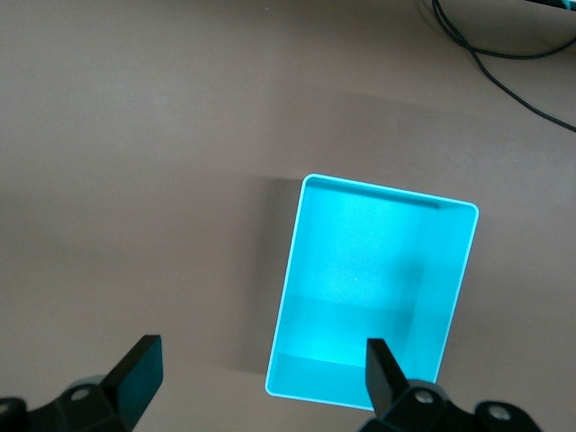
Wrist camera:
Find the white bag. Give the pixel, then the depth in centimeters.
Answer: I can't spot any white bag.
Work out how far pixel (76, 16) is from the camera's viewpoint. Roughly is fine.
Answer: 52 cm
Pixel (351, 31) — depth? Roughly is fine.
Answer: 53 cm
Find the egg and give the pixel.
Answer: No egg in view, so I can't say.
Can the camera see the bin right now? True or false?
Answer: True
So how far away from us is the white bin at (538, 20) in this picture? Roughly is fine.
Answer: This image doesn't seem to have a white bin in it.
